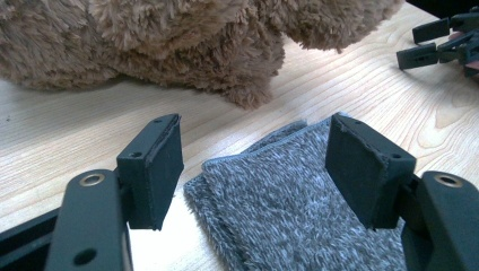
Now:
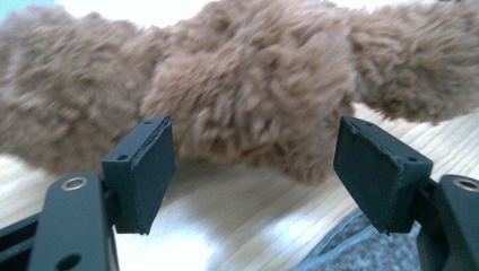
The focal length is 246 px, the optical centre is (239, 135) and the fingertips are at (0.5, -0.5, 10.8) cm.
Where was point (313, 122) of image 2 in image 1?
[238, 38]
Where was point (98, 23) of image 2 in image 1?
out of view
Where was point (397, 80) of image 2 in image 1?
[308, 6]
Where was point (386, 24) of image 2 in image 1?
out of view
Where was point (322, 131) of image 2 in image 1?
[250, 49]
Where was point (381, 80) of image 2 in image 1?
[296, 5]
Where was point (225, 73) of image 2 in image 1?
out of view
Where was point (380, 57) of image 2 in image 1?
out of view
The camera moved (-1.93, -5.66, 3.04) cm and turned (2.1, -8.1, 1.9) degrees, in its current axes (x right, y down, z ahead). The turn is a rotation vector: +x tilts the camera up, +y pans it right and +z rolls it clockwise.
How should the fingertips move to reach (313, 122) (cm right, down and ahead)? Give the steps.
Same point in image 1: (238, 38)
Lens distortion: small
Corrected for the turn = (238, 38) rotated by (-2.1, 8.1, -1.9) degrees = (270, 47)
Shift in y = 47 − 122 = -75 px
Pixels from centre = 47 − 135 = -88 px
Depth = (focal length × move down − pixels from centre × move ahead) ÷ shift = (246 × (-5.66) − (-88) × 3.04) ÷ (-75) = (-1392.36 − (-267.52)) ÷ (-75) = -1124.84 ÷ (-75) = 15.0 cm
Right of the camera = (x − centre x) × depth ÷ focal length = (313 − 239) × 15.0 ÷ 246 = 4.5 cm
Down from the camera = (y − centre y) × depth ÷ focal length = (122 − 135) × 15.0 ÷ 246 = -0.8 cm
Offset = (right, down, depth) − fingertips = (4.5, -0.8, 15.0) − (0.5, -0.5, 10.8) = (4.0, -0.3, 4.2) cm
Would closing now pinch that exact spot? no
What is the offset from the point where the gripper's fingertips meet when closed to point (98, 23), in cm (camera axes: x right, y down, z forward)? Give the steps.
Same point in image 1: out of view, so can't triangulate
Estimated depth ≈ 16.0 cm
Right of the camera ≈ -9.3 cm
Down from the camera ≈ -7.4 cm
Offset = (right, down, depth) − fingertips = (-9.3, -7.4, 16.0) − (0.5, -0.5, 10.8) = (-9.8, -6.9, 5.2) cm
Would closing now pinch that exact spot? no
